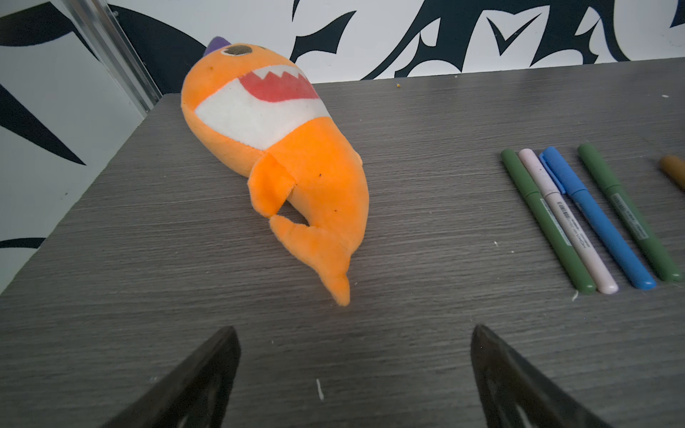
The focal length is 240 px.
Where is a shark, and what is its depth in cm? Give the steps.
Position in the image: (281, 155)
Endpoints: (250, 195), (337, 126)
Apparent size = √((337 − 250)² + (195 − 126)²) = 111 px
Actual size ≈ 8.9 cm
Depth = focal length × actual size / apparent size = 240 × 8.9 / 111 = 19.2 cm
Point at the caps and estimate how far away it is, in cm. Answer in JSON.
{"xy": [556, 168], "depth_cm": 23.3}
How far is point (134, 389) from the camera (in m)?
0.14
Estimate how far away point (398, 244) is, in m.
0.20
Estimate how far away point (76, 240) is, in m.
0.21
